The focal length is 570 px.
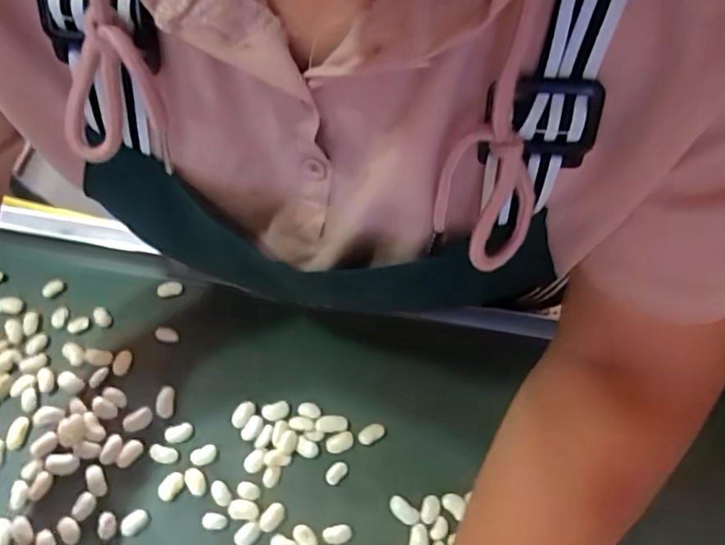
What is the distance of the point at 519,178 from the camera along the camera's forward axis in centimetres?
22.0

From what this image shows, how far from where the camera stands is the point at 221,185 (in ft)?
0.91

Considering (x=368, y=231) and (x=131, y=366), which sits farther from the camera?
(x=131, y=366)

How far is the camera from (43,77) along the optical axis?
0.24 m

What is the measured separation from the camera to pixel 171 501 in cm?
43.5

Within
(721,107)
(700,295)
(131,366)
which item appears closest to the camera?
(721,107)

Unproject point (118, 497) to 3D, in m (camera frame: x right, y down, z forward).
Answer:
(-0.185, 0.170, 0.435)

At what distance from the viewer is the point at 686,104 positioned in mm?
194

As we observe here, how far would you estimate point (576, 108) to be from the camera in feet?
0.68

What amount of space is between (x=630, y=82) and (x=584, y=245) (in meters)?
0.08

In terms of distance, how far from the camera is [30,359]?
1.579 ft

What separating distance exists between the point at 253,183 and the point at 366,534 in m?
0.28

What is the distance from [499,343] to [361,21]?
1.232ft

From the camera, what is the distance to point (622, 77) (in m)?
0.20

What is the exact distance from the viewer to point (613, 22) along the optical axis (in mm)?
189

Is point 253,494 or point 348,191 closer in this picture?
point 348,191

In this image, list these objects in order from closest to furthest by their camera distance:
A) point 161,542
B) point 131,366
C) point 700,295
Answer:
1. point 700,295
2. point 161,542
3. point 131,366

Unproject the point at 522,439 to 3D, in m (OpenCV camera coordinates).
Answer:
(0.087, 0.090, 0.311)

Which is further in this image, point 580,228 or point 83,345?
point 83,345

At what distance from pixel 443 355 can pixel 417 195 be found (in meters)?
0.31

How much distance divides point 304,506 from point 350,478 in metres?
0.04

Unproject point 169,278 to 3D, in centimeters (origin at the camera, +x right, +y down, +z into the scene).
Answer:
(-17.3, 0.5, 51.3)

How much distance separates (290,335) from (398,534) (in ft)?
0.63
